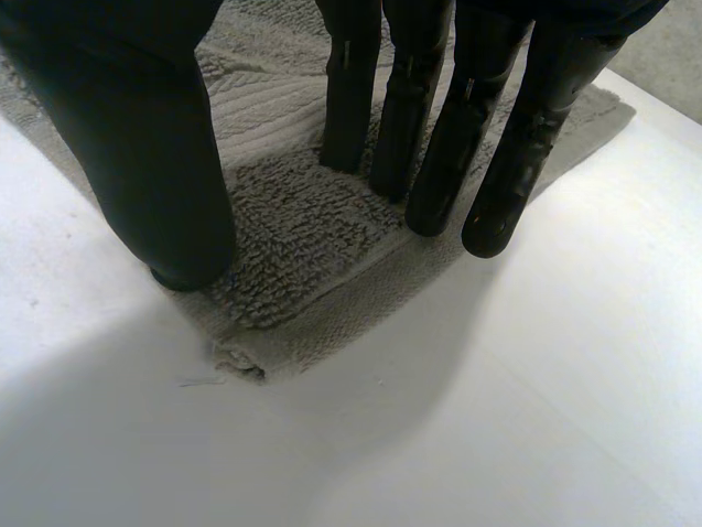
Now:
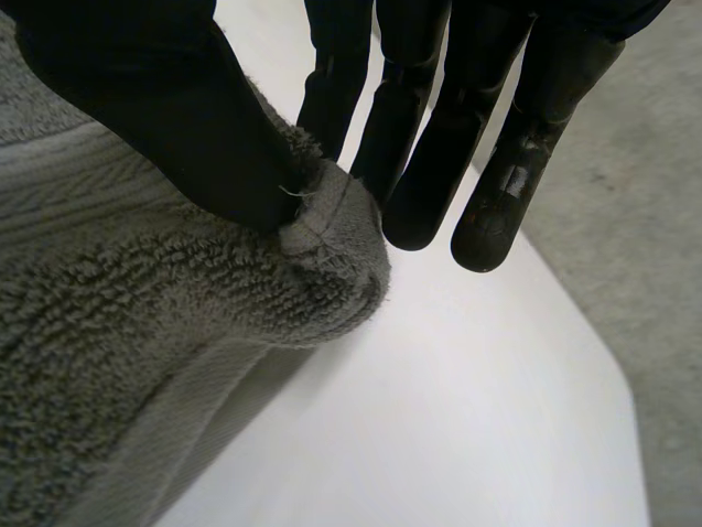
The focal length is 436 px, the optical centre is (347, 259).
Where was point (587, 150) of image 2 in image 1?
out of view
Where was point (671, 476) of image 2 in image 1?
out of view
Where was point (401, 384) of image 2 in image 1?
[667, 247]
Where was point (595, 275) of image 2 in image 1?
out of view
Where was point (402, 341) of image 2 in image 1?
[648, 213]
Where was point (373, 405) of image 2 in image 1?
[651, 261]
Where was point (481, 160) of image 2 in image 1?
[634, 70]
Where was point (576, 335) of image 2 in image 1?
out of view
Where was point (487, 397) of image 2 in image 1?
out of view
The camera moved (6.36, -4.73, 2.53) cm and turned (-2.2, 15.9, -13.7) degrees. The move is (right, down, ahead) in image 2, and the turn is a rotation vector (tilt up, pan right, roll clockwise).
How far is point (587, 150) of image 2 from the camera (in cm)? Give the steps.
Match in image 1: out of view, so can't triangulate
Estimated depth ≈ 49.7 cm
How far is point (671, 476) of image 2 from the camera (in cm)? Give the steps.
Match in image 1: out of view, so can't triangulate
Estimated depth ≈ 56.8 cm
